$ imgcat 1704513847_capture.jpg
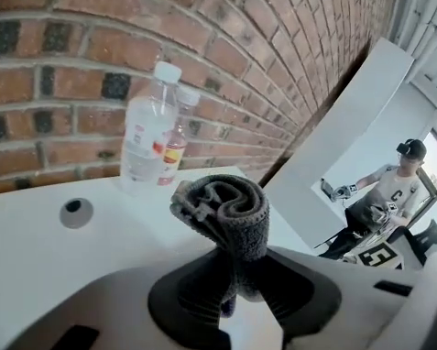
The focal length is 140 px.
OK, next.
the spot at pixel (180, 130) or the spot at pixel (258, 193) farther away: spot at pixel (180, 130)
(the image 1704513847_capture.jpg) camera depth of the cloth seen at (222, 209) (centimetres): 8
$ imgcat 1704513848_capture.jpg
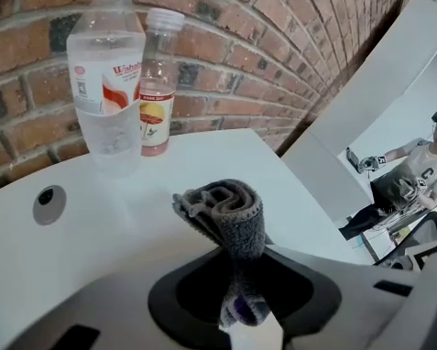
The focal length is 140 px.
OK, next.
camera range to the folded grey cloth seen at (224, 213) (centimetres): 7
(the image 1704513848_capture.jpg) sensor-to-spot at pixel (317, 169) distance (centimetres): 73
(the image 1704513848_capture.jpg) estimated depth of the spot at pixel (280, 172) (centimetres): 33
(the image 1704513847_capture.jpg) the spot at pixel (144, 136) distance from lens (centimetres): 17
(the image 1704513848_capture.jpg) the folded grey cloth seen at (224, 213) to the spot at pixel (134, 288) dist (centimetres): 15
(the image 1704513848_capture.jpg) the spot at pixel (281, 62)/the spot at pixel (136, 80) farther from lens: spot at pixel (281, 62)
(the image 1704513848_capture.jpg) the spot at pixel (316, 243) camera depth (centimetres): 23
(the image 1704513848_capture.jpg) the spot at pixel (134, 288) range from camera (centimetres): 12
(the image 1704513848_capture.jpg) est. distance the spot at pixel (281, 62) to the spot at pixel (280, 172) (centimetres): 30
